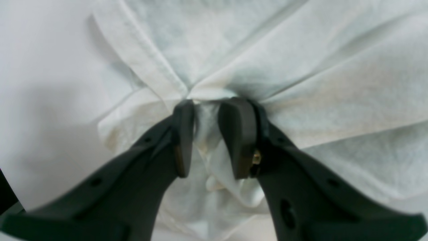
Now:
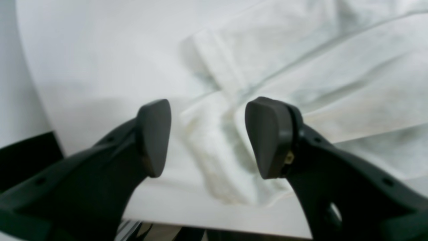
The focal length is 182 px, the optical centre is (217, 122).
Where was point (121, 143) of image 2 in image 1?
on the gripper
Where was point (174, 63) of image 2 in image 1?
[75, 55]
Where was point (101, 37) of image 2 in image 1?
out of view
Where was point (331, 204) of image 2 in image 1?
on the gripper
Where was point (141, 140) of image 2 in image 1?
on the gripper
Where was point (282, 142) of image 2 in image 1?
on the gripper
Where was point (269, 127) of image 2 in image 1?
on the gripper
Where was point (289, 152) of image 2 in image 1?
on the gripper
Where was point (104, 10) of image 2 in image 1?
out of view
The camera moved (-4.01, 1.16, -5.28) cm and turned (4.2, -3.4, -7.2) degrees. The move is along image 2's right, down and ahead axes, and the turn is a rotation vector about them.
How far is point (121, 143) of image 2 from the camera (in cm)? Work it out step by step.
Same point in image 1: it moves with the camera, so can't triangulate
Estimated depth ≈ 7.6 cm
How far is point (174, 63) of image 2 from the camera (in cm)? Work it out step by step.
Same point in image 1: (75, 55)
Lens distortion: small
Without the rotation = (75, 55) rotated by (-4.2, 3.4, 7.2) degrees = (103, 57)
Disparity in x = 103 - 174 = -71 px
Pixels from centre = 103 - 217 = -114 px
Depth = (focal length * move right - pixels from centre * move ahead) / disparity = (182 * (-4.01) - (-114) * (-5.28)) / (-71) = (-729.82 - 601.92) / (-71) = -1331.74 / (-71) = 18.8 cm
